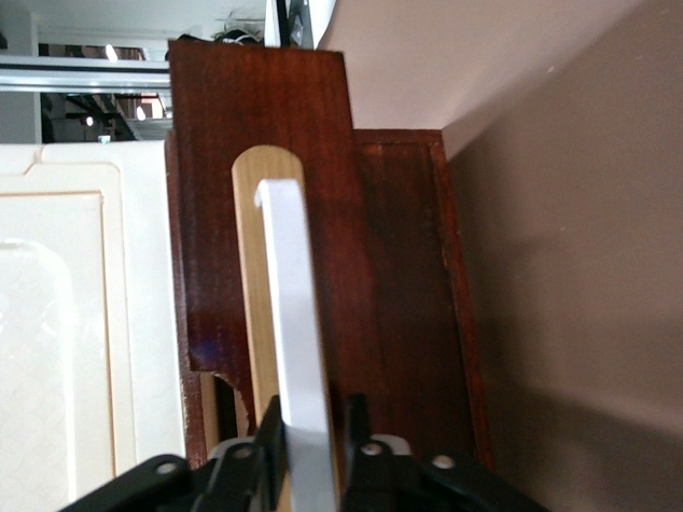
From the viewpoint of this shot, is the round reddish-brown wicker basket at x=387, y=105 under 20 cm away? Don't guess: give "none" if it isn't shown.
none
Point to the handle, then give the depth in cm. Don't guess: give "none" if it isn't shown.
x=293, y=322, 14 cm
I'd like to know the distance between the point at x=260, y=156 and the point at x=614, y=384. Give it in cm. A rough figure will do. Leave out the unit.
19
